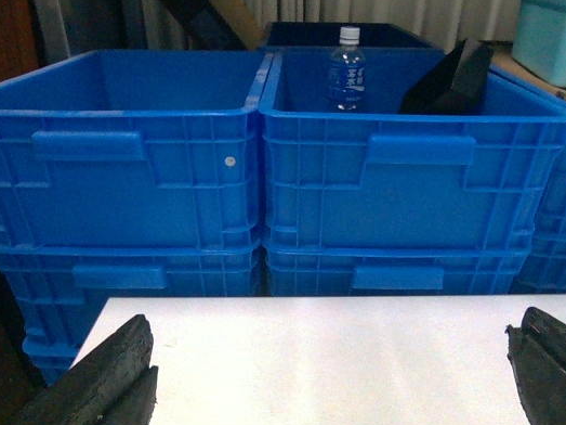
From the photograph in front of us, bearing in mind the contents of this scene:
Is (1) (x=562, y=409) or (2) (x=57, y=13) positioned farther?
(2) (x=57, y=13)

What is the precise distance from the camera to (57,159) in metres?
0.428

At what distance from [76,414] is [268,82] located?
0.510 meters

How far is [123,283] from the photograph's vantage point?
501 millimetres

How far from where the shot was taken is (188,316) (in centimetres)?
47.8

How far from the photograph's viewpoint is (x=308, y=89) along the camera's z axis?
31.75 inches

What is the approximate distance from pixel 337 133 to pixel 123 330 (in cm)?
35.9

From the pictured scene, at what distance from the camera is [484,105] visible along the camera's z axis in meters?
0.613

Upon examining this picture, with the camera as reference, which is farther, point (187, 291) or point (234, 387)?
point (187, 291)

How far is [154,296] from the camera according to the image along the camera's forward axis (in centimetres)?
52.2

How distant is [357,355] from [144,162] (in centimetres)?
28.3

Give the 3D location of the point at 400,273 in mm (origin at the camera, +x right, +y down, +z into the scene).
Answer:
(134, 70, 494)

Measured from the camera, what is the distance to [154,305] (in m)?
0.494

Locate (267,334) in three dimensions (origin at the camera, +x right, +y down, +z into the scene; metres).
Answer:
(-0.016, 0.127, 0.452)

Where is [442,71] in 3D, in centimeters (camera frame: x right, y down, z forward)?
(24.8, -22.0, 68.6)

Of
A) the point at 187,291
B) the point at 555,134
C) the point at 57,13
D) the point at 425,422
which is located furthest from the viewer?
the point at 57,13

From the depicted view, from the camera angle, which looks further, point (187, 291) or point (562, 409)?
point (187, 291)

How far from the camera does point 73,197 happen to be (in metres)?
0.463

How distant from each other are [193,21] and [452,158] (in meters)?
0.984

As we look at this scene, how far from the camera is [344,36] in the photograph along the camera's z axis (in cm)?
70.4

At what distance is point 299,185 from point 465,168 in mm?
170

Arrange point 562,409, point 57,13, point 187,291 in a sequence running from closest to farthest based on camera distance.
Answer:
point 562,409, point 187,291, point 57,13

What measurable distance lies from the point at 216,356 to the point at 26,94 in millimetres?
405
